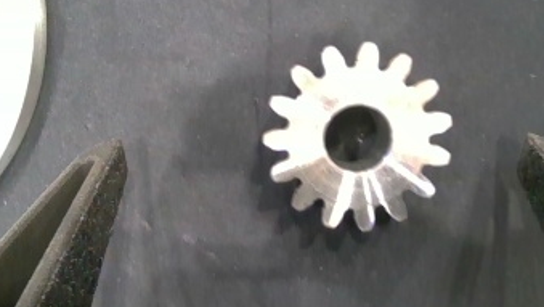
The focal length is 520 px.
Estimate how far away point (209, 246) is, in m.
0.147
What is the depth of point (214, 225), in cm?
14.6
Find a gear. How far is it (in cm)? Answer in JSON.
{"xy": [353, 142], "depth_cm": 13.7}
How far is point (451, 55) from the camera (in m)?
0.136
